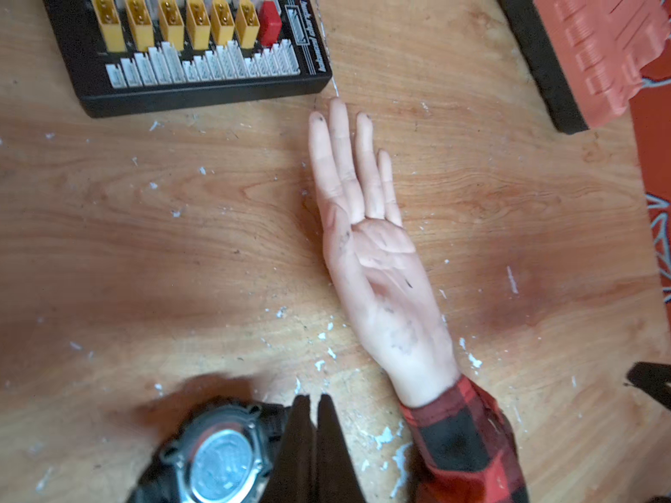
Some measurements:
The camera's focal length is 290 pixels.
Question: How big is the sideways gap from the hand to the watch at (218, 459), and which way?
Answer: Left: 1.8 inches.

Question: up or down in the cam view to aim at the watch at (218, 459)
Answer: Down.

